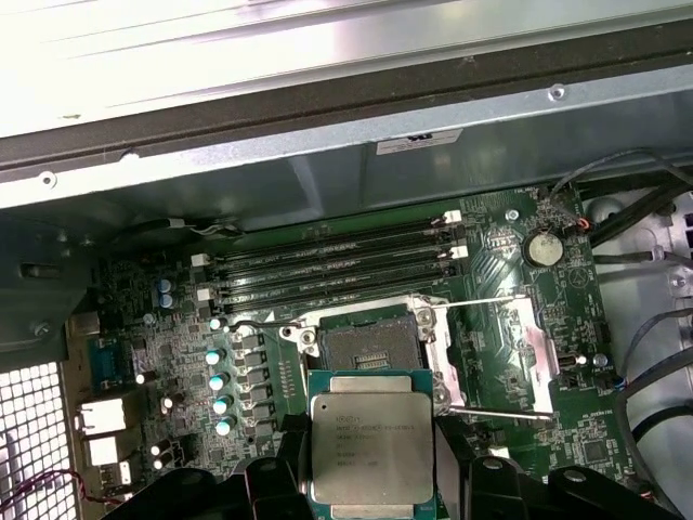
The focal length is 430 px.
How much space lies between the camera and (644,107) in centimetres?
14.8

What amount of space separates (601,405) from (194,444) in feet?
0.805

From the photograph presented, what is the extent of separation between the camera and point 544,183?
0.859 ft

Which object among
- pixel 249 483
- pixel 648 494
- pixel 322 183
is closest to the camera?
pixel 249 483

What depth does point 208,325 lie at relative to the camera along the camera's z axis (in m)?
0.260

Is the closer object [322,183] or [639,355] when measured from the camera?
[322,183]

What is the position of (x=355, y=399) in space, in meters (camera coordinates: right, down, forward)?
(0.003, 0.046, 0.147)

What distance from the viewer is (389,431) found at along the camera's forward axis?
0.474 ft

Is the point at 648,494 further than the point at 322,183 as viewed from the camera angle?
Yes

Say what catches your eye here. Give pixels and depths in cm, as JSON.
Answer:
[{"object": "cpu cover", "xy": [538, 359], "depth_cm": 20.5}]

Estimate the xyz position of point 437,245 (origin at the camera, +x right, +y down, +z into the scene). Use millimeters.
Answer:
(55, -12, 256)

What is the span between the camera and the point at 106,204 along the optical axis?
171 mm

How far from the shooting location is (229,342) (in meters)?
0.259

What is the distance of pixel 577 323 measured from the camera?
25.7 centimetres

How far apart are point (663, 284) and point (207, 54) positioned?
13.30 inches

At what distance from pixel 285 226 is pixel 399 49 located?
145mm

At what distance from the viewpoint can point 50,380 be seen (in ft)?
0.712

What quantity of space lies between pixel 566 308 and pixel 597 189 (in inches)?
3.25
